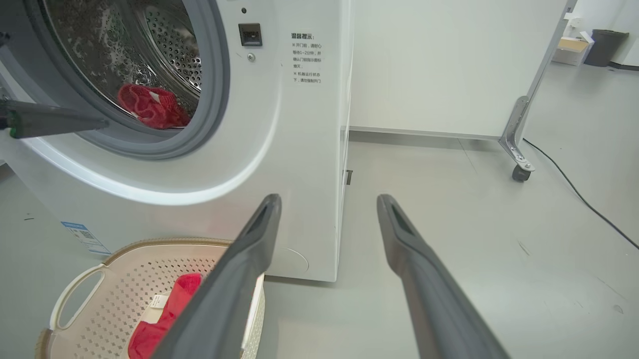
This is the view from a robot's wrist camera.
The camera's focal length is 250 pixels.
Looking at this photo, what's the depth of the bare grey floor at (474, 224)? about 59.8 cm
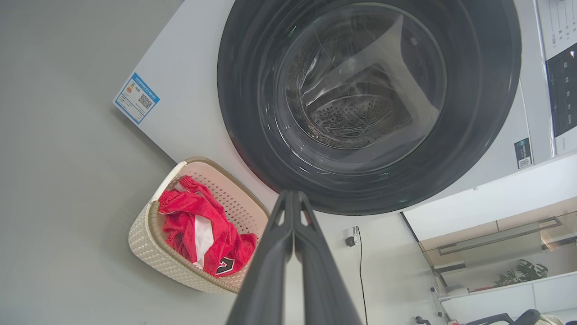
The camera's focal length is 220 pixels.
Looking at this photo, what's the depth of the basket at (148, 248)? about 30.5 cm
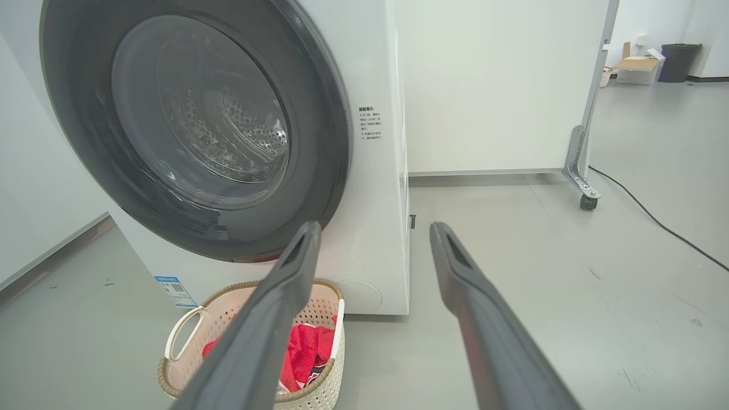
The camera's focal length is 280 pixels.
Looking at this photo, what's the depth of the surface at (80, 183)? about 86.0 cm
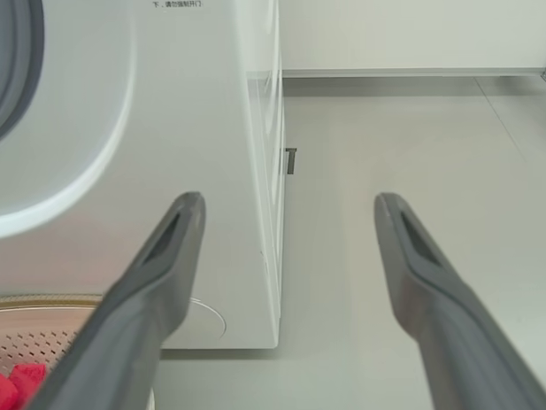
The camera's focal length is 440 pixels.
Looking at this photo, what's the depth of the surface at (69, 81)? about 27.2 cm
